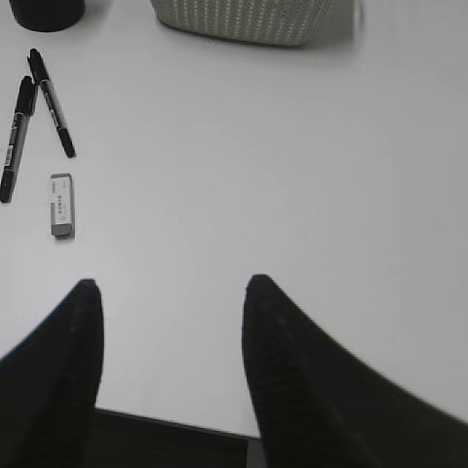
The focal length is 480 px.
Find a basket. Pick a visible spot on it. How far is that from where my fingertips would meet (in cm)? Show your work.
Where the fingertips would meet: pixel (175, 316), depth ≈ 12.1 cm
Basket: pixel (242, 17), depth ≈ 45.0 cm
Ahead = object depth − fingertip depth = 45.0 − 12.1 = 32.9 cm
Right of the fingertips ≈ 5.9 cm
Down from the fingertips ≈ -21.2 cm
Distance = √(ahead² + right² + down²) = √(32.9² + 5.9² + (-21.2)²) = 39.6 cm
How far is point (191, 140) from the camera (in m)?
0.413
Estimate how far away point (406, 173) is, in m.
0.400
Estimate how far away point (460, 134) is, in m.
0.424
